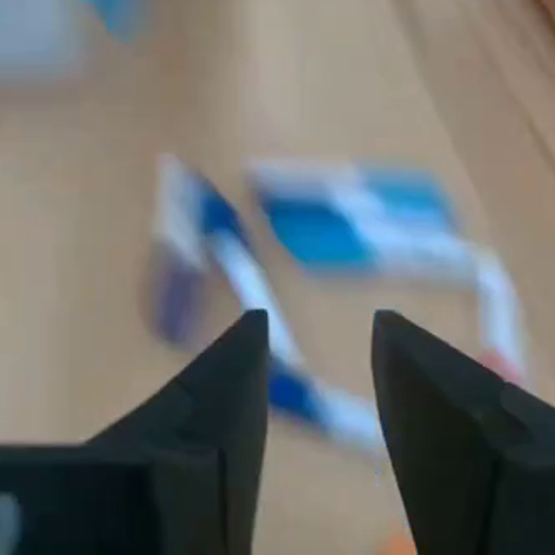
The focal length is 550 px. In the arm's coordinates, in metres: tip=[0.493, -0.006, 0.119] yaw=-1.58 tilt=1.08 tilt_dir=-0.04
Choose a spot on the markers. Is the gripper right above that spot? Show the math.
Markers: pixel (234, 269)
Where the gripper would land: (274, 506)
Offset right in the image: about -0.019 m
Offset up in the image: about 0.096 m
Image right, in the arm's axes = (cos(yaw), sin(yaw)) = (cos(-1.58), sin(-1.58)) = (-0.009, -1.000)
Image up, in the arm's axes = (-sin(yaw), cos(yaw)) = (1.000, -0.009)
Move = offset right * image right + offset up * image up = -0.019 * (-0.009, -1.000) + 0.096 * (1.000, -0.009) = (0.096, 0.018) m
Target = tip + move = (0.493, -0.006) + (0.096, 0.018) = (0.589, 0.012) m
Distance to move = sqrt(0.096^2 + 0.018^2) = 0.098 m
Lined up (within 0.02 m)? 0.098 >= 0.02, so no
